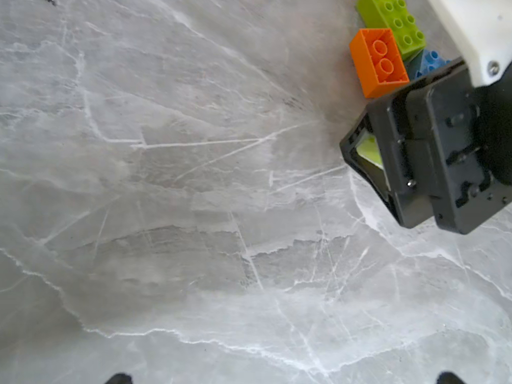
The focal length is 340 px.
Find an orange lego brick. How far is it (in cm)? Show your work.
Position in the image: (381, 71)
Opposite edges: (355, 68), (399, 52)
Span in pixels = √((399 - 355)² + (68 - 52)²) = 47 px
True span ≈ 3.9 cm
Depth = focal length × true span / span in pixels = 340 × 3.9 / 47 = 28.2 cm
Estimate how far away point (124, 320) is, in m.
0.191
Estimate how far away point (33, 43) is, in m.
0.213
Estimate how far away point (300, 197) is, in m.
0.247
